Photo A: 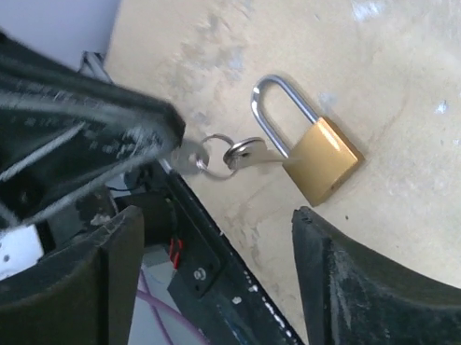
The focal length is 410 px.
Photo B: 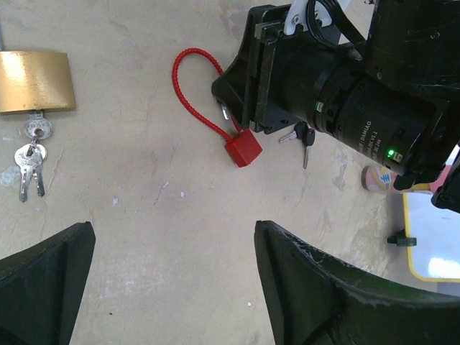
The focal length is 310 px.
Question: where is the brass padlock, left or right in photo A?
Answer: Right

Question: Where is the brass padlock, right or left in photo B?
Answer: Left

